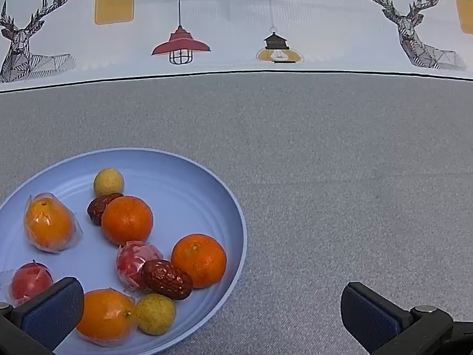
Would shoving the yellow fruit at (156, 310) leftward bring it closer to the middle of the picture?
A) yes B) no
B
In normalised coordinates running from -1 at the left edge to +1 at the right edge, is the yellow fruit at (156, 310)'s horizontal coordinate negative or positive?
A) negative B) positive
A
